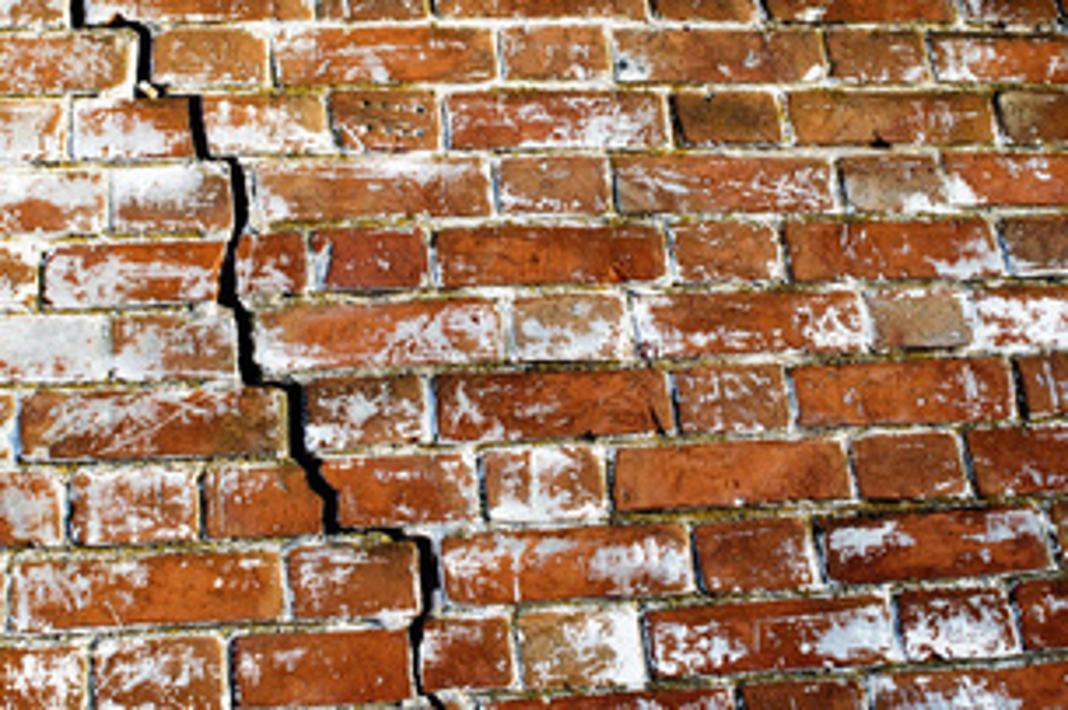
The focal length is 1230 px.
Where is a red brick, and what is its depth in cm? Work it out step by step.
Position in the image: (148, 589)
Opposite edges: (15, 596), (281, 585)
Span in the image = sqrt((281 - 15)**2 + (596 - 585)**2) = 266 px
Real span ~ 21.5 cm
Depth = focal length * real span / span in the image = 1230 * 21.5 / 266 = 99.4 cm
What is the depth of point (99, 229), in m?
1.062
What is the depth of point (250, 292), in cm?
105.5
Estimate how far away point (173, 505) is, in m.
1.014
